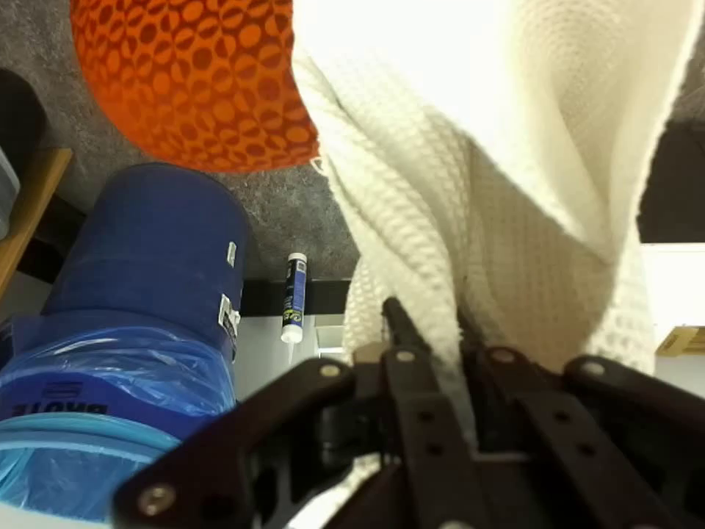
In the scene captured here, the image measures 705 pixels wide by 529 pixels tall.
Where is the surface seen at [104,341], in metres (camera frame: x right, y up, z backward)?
(-0.507, -0.157, -1.073)

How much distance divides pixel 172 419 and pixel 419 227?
103.9cm

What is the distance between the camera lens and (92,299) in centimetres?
116.4

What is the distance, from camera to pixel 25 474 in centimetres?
121.4

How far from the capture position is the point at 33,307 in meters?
1.535

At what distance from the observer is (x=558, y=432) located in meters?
0.095

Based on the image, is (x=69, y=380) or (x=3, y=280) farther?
(x=3, y=280)

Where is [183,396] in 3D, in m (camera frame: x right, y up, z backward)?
(-0.352, -0.274, -1.098)

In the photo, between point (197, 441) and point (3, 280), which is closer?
point (197, 441)

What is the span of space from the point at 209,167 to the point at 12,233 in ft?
3.767

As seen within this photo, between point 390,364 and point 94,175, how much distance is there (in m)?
1.622

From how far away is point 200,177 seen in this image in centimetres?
152.6

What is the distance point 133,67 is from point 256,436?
0.910 ft

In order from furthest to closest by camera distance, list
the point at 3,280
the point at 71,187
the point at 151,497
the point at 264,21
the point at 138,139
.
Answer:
the point at 71,187, the point at 3,280, the point at 138,139, the point at 264,21, the point at 151,497

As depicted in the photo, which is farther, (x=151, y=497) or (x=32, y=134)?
(x=32, y=134)

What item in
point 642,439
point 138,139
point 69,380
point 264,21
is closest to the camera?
point 642,439

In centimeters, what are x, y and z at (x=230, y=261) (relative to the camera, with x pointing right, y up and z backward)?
(-33.7, 0.9, -147.1)

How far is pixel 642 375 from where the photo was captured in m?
0.121

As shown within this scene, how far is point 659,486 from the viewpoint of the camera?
0.110m

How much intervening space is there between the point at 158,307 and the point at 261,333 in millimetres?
665

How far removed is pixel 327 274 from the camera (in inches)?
75.19

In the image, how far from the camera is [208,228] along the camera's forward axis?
1.442 meters

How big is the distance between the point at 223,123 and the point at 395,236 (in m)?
0.180
